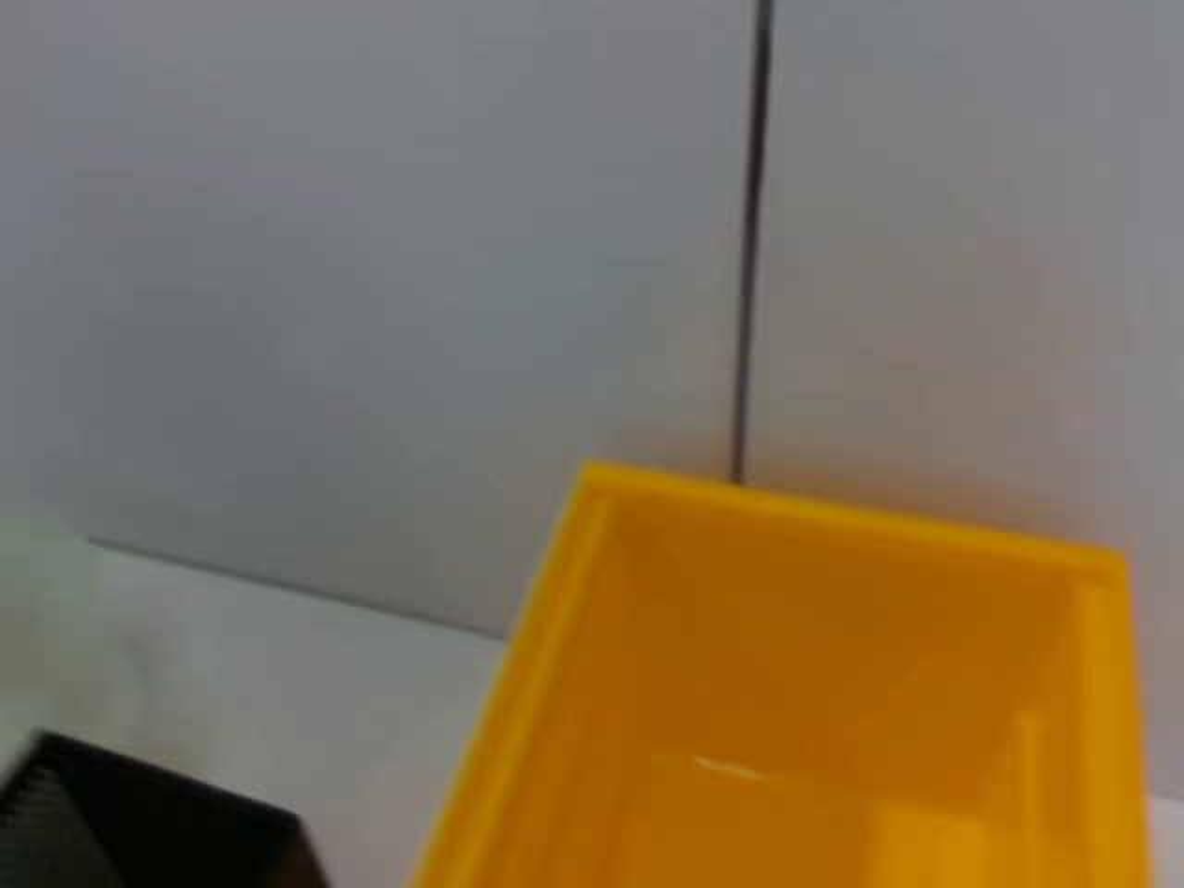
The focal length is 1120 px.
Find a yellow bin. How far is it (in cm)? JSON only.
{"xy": [794, 722], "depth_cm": 34.6}
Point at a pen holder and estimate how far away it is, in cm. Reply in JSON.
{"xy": [113, 822], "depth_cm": 27.5}
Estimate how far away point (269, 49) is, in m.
0.28
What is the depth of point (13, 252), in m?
0.35
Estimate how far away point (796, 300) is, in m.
0.28
